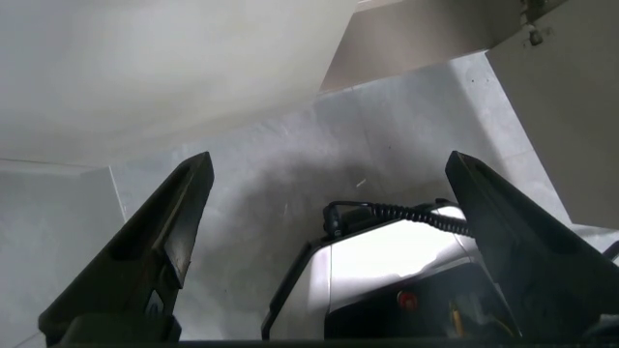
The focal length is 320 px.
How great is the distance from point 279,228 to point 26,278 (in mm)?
441

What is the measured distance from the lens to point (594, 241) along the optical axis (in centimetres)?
80.4

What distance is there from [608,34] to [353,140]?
0.455 meters

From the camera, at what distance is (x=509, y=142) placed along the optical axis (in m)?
0.783

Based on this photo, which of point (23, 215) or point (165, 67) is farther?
point (23, 215)

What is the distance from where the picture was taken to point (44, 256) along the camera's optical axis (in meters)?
0.449

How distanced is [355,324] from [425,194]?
37.6 cm

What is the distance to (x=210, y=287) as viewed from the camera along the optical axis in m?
0.714

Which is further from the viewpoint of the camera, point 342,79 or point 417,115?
point 417,115

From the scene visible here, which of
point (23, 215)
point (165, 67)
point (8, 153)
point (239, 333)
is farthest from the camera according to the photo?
point (239, 333)

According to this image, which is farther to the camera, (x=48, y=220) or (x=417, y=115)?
(x=417, y=115)

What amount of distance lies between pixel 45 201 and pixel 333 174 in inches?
20.96

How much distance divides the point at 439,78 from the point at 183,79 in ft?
2.174

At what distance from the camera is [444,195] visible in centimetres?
75.9

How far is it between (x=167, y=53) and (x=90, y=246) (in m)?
0.478

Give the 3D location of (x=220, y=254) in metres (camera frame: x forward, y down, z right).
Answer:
(0.715, 0.179, -0.202)

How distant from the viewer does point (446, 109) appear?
2.514ft

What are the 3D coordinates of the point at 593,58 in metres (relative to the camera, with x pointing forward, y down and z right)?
(0.469, -0.179, 0.433)

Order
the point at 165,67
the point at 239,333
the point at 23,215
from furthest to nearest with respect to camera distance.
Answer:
the point at 239,333, the point at 23,215, the point at 165,67

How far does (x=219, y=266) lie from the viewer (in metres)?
0.715

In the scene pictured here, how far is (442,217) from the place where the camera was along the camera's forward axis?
1.645 ft

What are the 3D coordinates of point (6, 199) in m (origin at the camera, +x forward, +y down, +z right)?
(0.410, 0.031, -0.401)

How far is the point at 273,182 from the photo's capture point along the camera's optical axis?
0.724 meters
